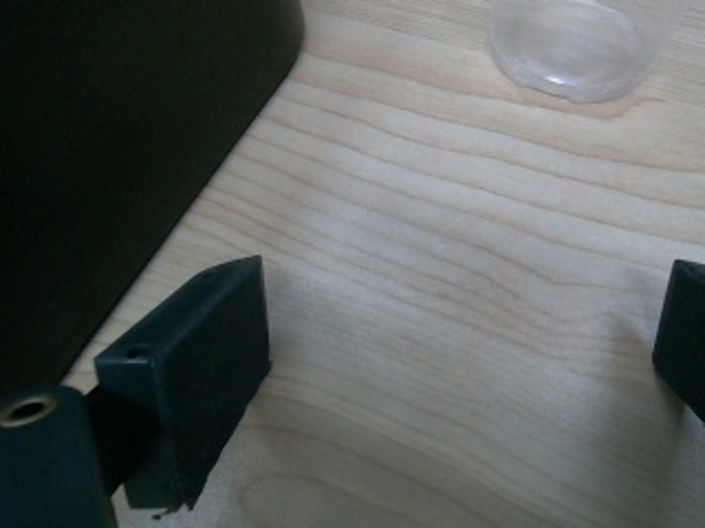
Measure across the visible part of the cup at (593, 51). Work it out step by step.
True span: about 5.0 cm
Edges: (492, 51), (659, 51)
Span in pixels = 659 - 492 = 167 px
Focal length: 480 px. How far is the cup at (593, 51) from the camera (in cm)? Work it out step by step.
Distance from the camera = focal length * true span / span in pixels = 480 * 5.0 / 167 = 14.4 cm
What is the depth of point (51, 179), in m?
0.08
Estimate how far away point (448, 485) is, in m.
0.09
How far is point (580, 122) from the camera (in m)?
0.13
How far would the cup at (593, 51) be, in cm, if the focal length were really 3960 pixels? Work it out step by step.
Distance from the camera = focal length * true span / span in pixels = 3960 * 5.0 / 167 = 118.6 cm
